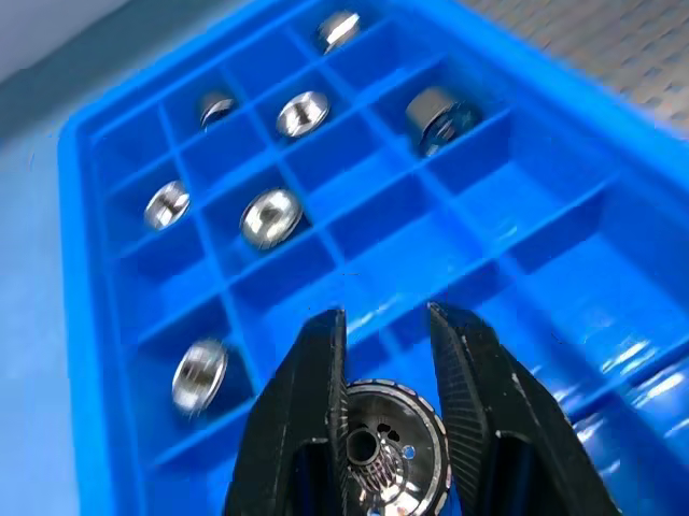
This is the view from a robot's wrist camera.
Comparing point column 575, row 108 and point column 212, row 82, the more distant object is point column 212, row 82.
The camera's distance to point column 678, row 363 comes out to 15 centimeters.
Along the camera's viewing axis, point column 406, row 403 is 14 centimeters out.
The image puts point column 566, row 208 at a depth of 16 centimeters.
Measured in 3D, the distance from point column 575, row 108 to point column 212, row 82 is 22 centimeters.
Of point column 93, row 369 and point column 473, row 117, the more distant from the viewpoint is point column 473, row 117.
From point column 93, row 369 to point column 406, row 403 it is 12 centimeters.
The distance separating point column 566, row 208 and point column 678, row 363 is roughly 7 centimeters.
